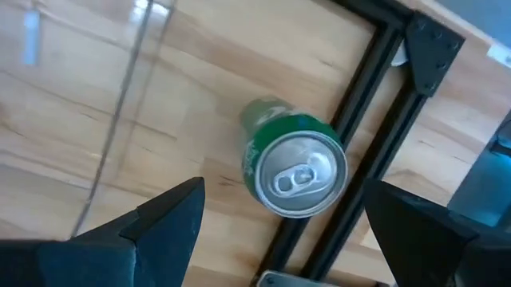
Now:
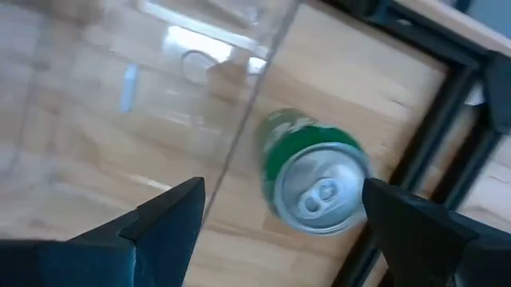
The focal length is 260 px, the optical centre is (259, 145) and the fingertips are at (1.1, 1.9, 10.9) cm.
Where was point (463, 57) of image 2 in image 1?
[388, 16]
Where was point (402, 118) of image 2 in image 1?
[332, 80]
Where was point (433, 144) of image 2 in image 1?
[361, 106]
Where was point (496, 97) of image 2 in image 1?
[416, 58]
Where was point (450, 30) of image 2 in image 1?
out of view
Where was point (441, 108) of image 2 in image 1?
[368, 68]
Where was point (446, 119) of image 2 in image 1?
[372, 81]
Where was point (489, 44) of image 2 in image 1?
[411, 3]
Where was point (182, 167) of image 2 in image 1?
[94, 125]
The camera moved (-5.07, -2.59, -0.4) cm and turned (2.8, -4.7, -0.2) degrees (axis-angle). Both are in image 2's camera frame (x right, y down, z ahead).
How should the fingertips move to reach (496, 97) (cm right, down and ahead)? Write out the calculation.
Match in image 1: (416, 58)
Lens distortion: small
Without the rotation = (416, 58) rotated by (-2.8, 4.7, 0.2) degrees = (444, 68)
Disparity in x = 444 - 496 = -52 px
Pixels from centre = 444 - 259 = 185 px
Depth = (focal length * move right - pixels from centre * move ahead) / disparity = (260 * (-5.07) - 185 * (-0.4)) / (-52) = (-1318.2 - (-74)) / (-52) = -1244.2 / (-52) = 23.9 cm
Right of the camera ~ 22.0 cm
Down from the camera ~ -4.5 cm
Offset = (right, down, depth) - fingertips = (22.0, -4.5, 23.9) - (1.1, 1.9, 10.9) = (20.9, -6.4, 13.0) cm
If I closed now, would that point be between the fingertips? no
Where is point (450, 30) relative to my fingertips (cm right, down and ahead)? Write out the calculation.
Match in image 1: out of view, so can't triangulate
Depth by eye ~ 22.4 cm
Right of the camera ~ 16.7 cm
Down from the camera ~ -10.1 cm
Offset = (right, down, depth) - fingertips = (16.7, -10.1, 22.4) - (1.1, 1.9, 10.9) = (15.6, -12.0, 11.5) cm
If I closed now, would that point be between the fingertips? no
